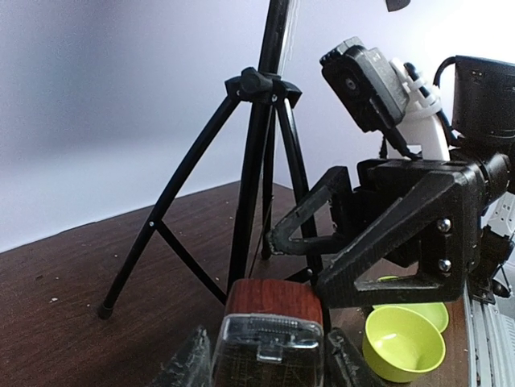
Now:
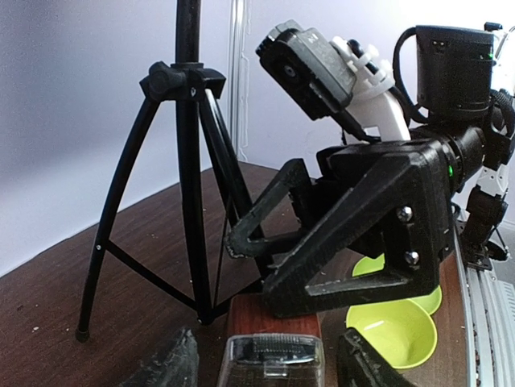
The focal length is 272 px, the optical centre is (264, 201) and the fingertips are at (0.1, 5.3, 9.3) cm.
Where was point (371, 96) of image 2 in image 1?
[419, 117]
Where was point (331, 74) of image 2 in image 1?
[390, 93]
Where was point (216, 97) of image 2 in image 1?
[292, 106]
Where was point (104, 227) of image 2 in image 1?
[160, 207]
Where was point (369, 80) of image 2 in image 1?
[420, 102]
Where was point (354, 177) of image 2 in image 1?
[396, 189]
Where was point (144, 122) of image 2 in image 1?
[222, 116]
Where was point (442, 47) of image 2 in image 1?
[480, 78]
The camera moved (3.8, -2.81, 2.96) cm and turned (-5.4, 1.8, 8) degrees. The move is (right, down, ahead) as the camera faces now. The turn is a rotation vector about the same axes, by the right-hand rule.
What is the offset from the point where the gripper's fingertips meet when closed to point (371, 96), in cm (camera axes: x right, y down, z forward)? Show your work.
Same point in image 1: (419, 117)
Lens distortion: too large to triangulate
Depth by eye ≈ 12.8 cm
Right of the camera ≈ 5.6 cm
Down from the camera ≈ -5.5 cm
From the fingertips = (right, down, depth) − fingertips = (5.6, -5.5, 12.8) − (0.1, 5.3, 9.3) = (5.5, -10.8, 3.5) cm
Would the fingertips close on that exact spot? no
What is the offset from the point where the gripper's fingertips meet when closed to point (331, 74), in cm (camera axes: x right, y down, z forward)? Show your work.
Same point in image 1: (390, 93)
Lens distortion: too large to triangulate
Depth by eye ≈ 11.9 cm
Right of the camera ≈ 3.3 cm
Down from the camera ≈ -6.1 cm
From the fingertips = (right, down, depth) − fingertips = (3.3, -6.1, 11.9) − (0.1, 5.3, 9.3) = (3.2, -11.4, 2.6) cm
Would the fingertips close on that exact spot? no
